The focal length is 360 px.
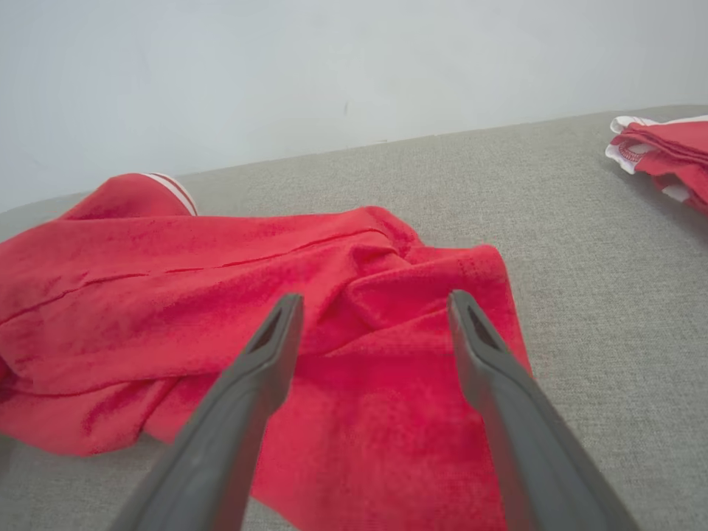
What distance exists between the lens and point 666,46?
17.32 inches

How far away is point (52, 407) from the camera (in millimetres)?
193

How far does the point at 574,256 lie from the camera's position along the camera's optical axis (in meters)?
0.208

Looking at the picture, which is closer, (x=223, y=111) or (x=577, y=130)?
(x=577, y=130)

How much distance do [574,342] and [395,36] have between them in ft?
1.574

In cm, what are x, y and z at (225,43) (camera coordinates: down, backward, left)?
(-31.0, -53.7, 17.8)

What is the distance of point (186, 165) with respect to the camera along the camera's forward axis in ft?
2.169

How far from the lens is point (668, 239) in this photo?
0.202m

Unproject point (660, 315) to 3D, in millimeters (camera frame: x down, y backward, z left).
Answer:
(25, -167, -158)

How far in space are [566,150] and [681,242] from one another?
0.467 ft

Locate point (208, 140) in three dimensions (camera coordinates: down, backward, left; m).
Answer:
(-0.205, -0.629, 0.236)

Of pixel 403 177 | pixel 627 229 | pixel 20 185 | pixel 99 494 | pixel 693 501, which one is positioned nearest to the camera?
pixel 693 501

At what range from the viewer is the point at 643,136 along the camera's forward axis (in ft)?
0.782

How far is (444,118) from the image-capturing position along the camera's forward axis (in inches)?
21.51

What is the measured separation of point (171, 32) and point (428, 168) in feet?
1.466

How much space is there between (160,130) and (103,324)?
531 mm

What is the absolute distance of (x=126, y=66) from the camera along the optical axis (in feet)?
1.888

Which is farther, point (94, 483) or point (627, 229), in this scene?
point (627, 229)

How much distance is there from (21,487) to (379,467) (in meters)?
0.200

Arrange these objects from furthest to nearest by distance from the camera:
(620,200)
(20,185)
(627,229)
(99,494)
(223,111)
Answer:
(20,185)
(223,111)
(620,200)
(627,229)
(99,494)

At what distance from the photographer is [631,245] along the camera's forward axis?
0.205 meters

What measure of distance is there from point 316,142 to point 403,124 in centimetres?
14.4
